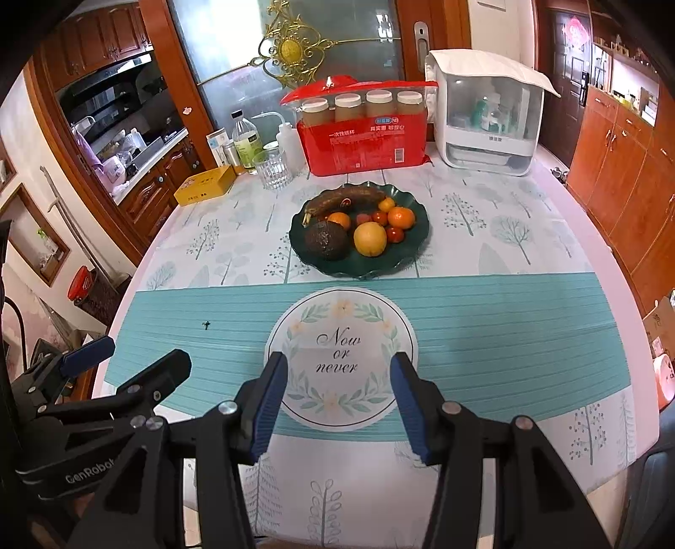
- Estimate the camera's range to the spot at pixel (377,96). (in mm)
- 418 mm.
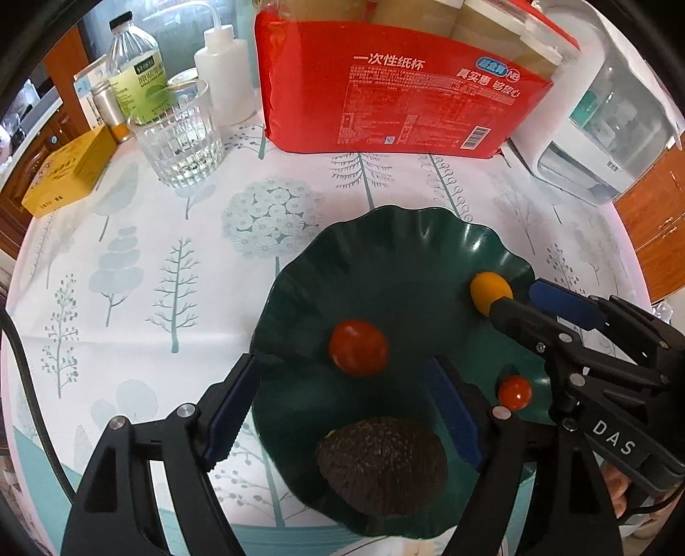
- Estimate the camera's range to the spot at pixel (389,202). (in mm)
- 225 mm.
